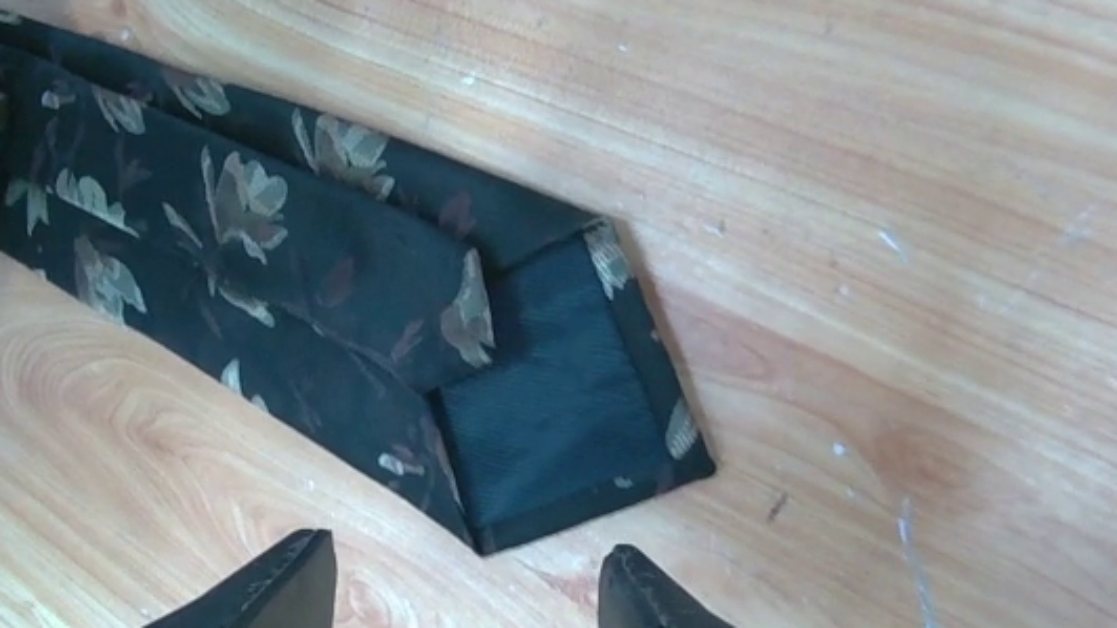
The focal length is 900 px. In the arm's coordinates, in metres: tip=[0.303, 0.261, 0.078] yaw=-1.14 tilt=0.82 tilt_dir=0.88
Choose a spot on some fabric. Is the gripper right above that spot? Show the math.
Fabric: pixel (397, 295)
Going straight down, the gripper lands at: (573, 496)
Gap right in the image ≈ -0.039 m
Gap up in the image ≈ 0.043 m
Image right, in the arm's axes = (cos(yaw), sin(yaw)) = (cos(-1.14), sin(-1.14)) = (0.418, -0.909)
Image up, in the arm's axes = (-sin(yaw), cos(yaw)) = (0.909, 0.418)
Move = gap right × image right + gap up × image up = -0.039 × (0.418, -0.909) + 0.043 × (0.909, 0.418) = (0.023, 0.053) m
Goal = tip + move = (0.303, 0.261) + (0.023, 0.053) = (0.326, 0.314) m
Distance to move = √(0.023² + 0.053²) = 0.058 m
Lined up (within 0.02 m)? 0.058 ≥ 0.02, so no
